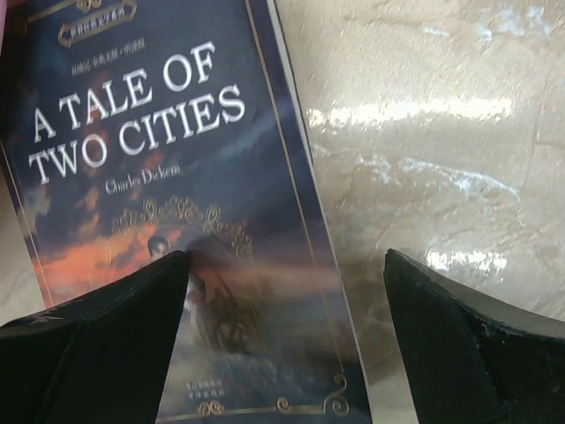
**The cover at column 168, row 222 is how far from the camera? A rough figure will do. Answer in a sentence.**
The cover at column 168, row 222 lies at roughly 0.15m from the camera.

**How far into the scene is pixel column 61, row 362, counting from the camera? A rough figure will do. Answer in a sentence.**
The picture puts pixel column 61, row 362 at a depth of 0.07m.

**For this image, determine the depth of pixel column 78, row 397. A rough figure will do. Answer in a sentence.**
Looking through the camera, pixel column 78, row 397 is about 0.07m away.

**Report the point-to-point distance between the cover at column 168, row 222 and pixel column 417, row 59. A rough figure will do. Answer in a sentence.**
A straight line from the cover at column 168, row 222 to pixel column 417, row 59 would be 0.13m long.

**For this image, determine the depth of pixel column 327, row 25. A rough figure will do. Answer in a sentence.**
Pixel column 327, row 25 has a depth from the camera of 0.15m.

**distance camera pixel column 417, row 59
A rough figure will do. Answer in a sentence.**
The range from the camera to pixel column 417, row 59 is 0.15m.

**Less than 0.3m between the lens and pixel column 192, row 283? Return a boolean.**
true

